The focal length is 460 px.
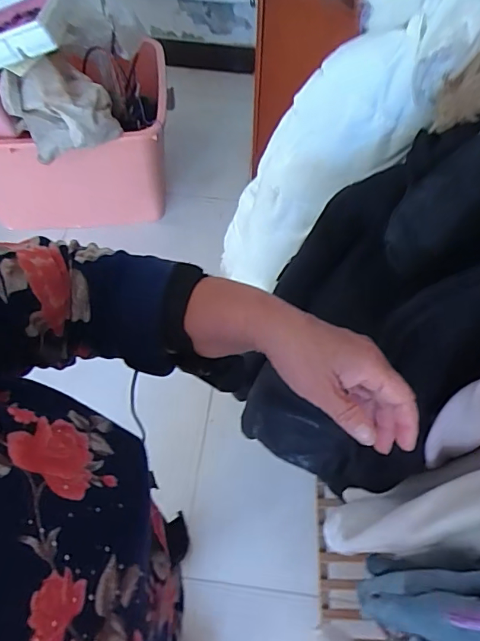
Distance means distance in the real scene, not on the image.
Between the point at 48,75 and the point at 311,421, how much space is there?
97.6 cm

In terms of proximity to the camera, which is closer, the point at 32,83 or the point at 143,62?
the point at 32,83

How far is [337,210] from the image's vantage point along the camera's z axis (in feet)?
1.50

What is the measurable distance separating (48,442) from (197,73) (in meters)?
1.86

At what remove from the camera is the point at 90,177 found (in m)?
1.40

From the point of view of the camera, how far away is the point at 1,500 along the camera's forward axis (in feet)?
0.74

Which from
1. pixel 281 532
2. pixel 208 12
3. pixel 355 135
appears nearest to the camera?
pixel 355 135

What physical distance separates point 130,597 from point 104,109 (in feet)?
3.64

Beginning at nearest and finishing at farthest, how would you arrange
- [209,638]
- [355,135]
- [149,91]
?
[355,135] → [209,638] → [149,91]

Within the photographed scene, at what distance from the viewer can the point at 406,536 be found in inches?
21.19

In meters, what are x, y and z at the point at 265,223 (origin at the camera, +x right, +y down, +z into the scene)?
(0.034, -0.130, 0.615)

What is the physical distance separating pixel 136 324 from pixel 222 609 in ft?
3.22

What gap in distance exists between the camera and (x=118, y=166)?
1344 millimetres

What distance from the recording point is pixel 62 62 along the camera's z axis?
3.694 feet

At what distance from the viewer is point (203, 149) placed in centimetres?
187.7

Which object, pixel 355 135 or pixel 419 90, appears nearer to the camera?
pixel 419 90

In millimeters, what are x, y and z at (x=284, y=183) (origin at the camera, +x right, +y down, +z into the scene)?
(53, -163, 544)

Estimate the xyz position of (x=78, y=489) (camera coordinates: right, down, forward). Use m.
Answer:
(-0.091, 0.095, 0.268)

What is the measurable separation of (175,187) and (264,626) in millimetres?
1304

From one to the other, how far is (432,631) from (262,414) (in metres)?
0.41

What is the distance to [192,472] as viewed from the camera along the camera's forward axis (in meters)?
1.22

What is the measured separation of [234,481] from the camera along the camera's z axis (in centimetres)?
120.9

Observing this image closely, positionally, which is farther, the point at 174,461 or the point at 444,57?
the point at 174,461
